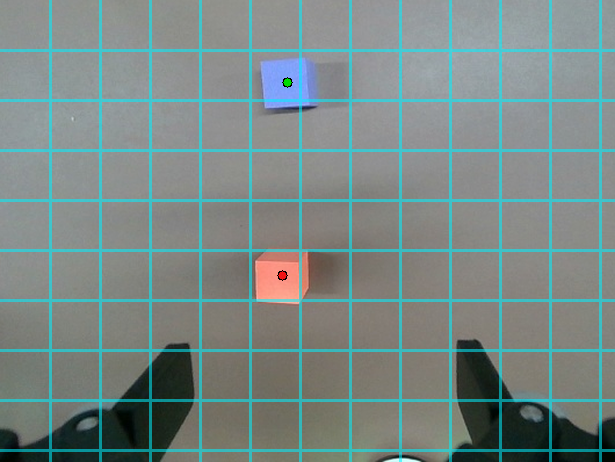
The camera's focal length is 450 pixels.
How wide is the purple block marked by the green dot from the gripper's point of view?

About 0.074 m.

